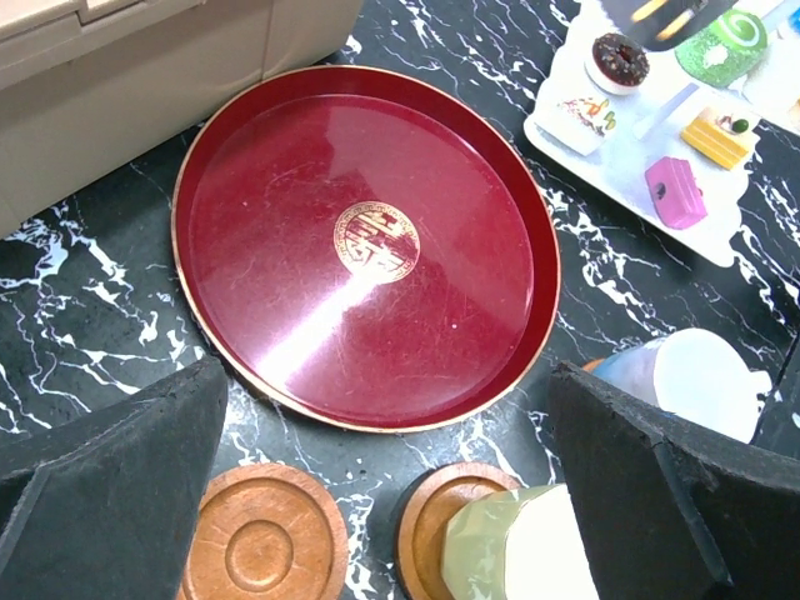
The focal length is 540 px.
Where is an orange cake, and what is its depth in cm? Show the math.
Pixel: (721, 136)
Endpoints: (701, 114), (752, 151)
Apparent span = √((752 − 701)² + (151 − 114)²) = 63 px
Actual span ≈ 6.6 cm
Depth = focal length × actual span ÷ apparent span = 540 × 6.6 ÷ 63 = 56.6 cm
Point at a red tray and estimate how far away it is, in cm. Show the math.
Pixel: (365, 243)
Endpoints: (186, 159), (545, 339)
Apparent span = √((545 − 186)² + (339 − 159)²) = 402 px
Actual span ≈ 29.9 cm
Depth = focal length × actual span ÷ apparent span = 540 × 29.9 ÷ 402 = 40.2 cm
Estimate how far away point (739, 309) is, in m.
0.534
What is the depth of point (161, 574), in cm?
10.8
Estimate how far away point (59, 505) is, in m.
0.075
